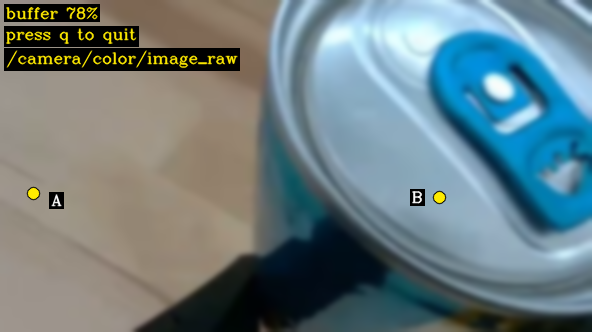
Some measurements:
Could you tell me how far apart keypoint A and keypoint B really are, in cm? 21.2 cm or so.
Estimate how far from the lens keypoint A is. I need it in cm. Estimated at 21.2 cm.
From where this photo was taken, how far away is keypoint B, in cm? Somewhere near 5.0 cm.
